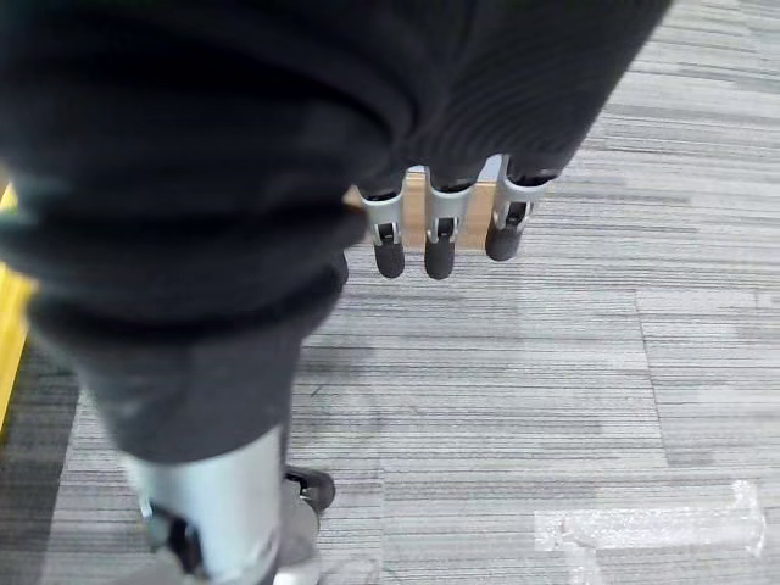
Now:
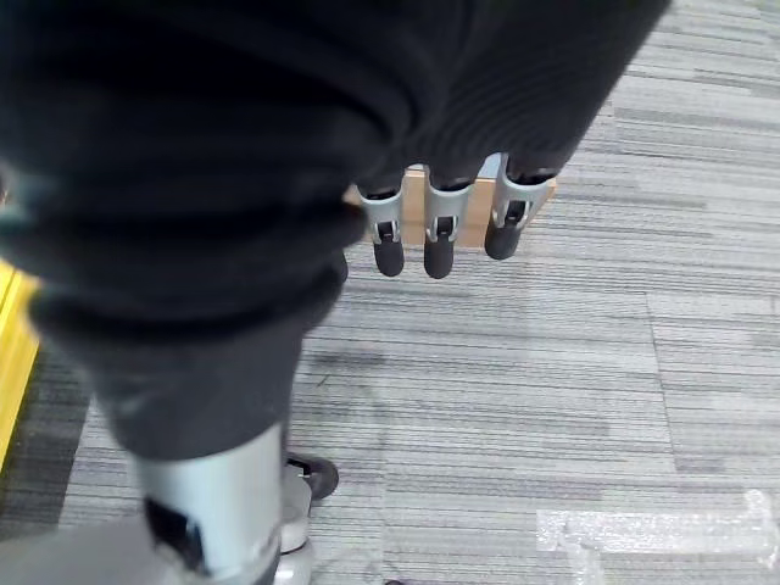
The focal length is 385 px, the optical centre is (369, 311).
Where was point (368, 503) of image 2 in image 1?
[367, 514]
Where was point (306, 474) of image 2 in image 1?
[303, 489]
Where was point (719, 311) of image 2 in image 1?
[705, 306]
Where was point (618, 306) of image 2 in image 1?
[608, 304]
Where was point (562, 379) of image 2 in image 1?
[555, 379]
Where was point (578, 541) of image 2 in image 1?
[574, 540]
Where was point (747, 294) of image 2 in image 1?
[731, 288]
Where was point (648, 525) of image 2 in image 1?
[642, 520]
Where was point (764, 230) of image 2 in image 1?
[747, 224]
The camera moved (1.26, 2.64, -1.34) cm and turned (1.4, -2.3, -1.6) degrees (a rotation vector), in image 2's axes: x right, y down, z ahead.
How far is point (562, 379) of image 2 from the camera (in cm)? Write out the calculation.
Same point in image 1: (555, 379)
Lens distortion: small
Without the rotation = (555, 379) rotated by (-1.4, 2.3, 1.6) degrees = (573, 396)
Parallax in y = 396 − 379 = 17 px
Pixels from centre = 396 − 311 = 85 px
Depth = (focal length × move down − pixels from centre × move ahead) / parallax = (385 × 2.64 − 85 × (-1.34)) / 17 = (1016.4 − (-113.9)) / 17 = 1130.3 / 17 = 66.5 cm
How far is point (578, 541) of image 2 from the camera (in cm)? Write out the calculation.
Same point in image 1: (574, 540)
Lens distortion: small
Without the rotation = (574, 540) rotated by (-1.4, 2.3, 1.6) degrees = (591, 564)
Parallax in y = 564 − 541 = 23 px
Pixels from centre = 564 − 311 = 253 px
Depth = (focal length × move down − pixels from centre × move ahead) / parallax = (385 × 2.64 − 253 × (-1.34)) / 23 = (1016.4 − (-339.02)) / 23 = 1355.42 / 23 = 58.9 cm
